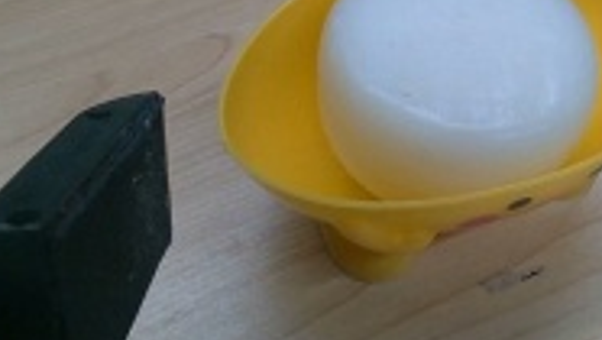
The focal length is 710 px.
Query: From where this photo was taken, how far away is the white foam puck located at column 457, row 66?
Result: around 15.2 centimeters
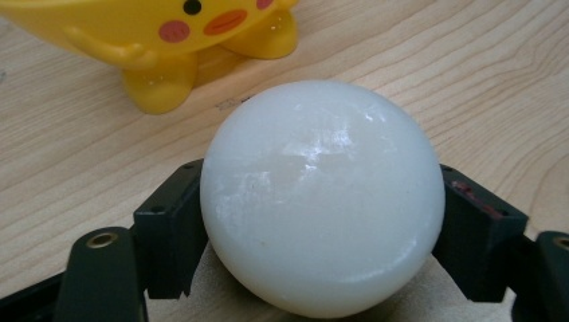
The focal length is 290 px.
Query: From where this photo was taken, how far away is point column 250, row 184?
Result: around 7.0 centimeters
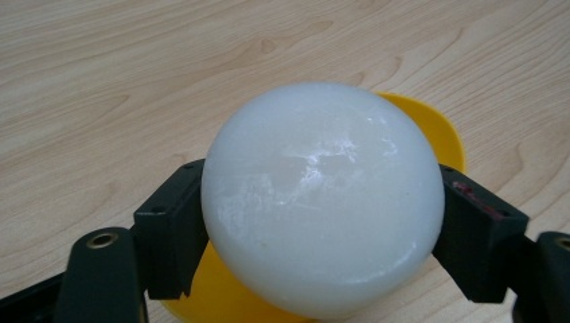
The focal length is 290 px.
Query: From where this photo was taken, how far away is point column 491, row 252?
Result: around 6.7 centimeters
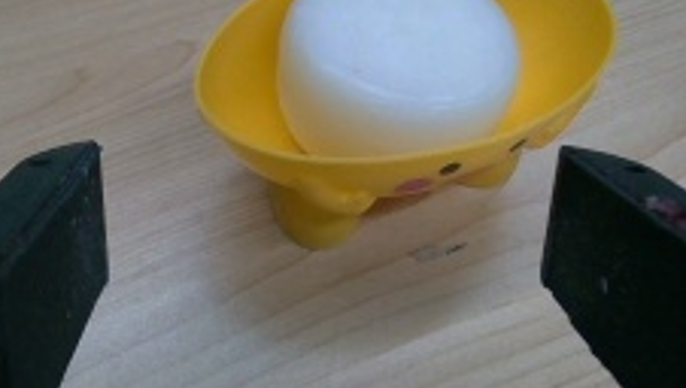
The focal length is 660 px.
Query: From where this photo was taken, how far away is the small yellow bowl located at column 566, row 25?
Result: around 21.2 centimeters
